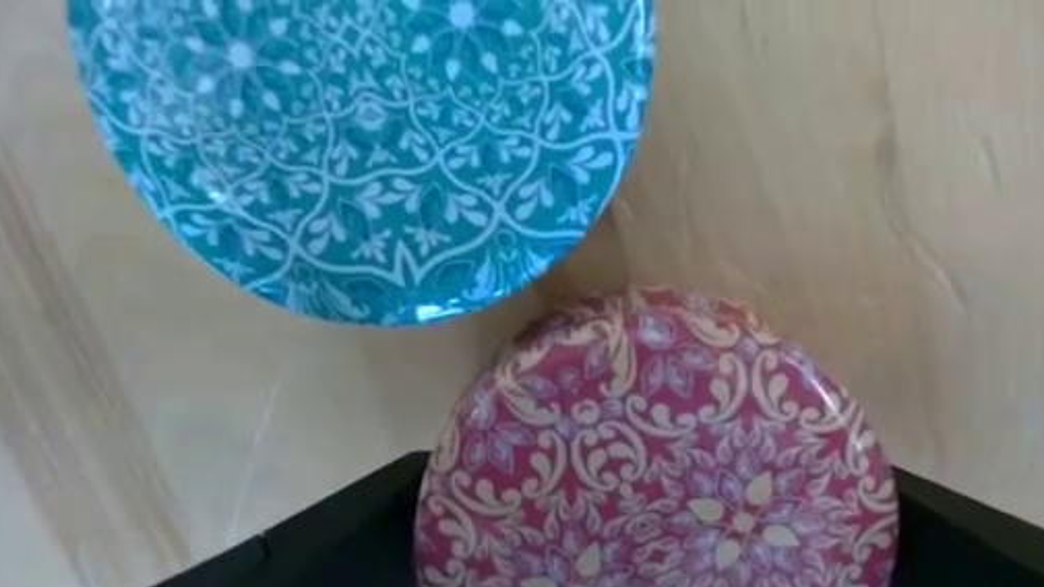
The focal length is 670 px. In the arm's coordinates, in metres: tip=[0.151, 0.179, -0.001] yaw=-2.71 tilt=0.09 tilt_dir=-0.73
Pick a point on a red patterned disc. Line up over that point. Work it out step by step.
Red patterned disc: pixel (654, 513)
Spot straight below the gripper: (650, 483)
Gap right in the image ≈ -0.001 m
Gap up in the image ≈ 0.009 m, after correcting for the viewing angle (in raw pixels, the point is below the landing spot)
Image right, in the arm's axes = (cos(yaw), sin(yaw)) = (cos(-2.71), sin(-2.71)) = (-0.908, -0.418)
Image up, in the arm's axes = (-sin(yaw), cos(yaw)) = (0.418, -0.908)
Move = gap right * image right + gap up * image up = -0.001 * (-0.908, -0.418) + 0.009 * (0.418, -0.908) = (0.005, -0.008) m
New position = tip + move = (0.151, 0.179) + (0.005, -0.008) = (0.156, 0.171) m
Length of the move = sqrt(0.005^2 + (-0.008)^2) = 0.009 m
Lined up to begin with (within 0.02 m)? 0.009 < 0.02, so yes
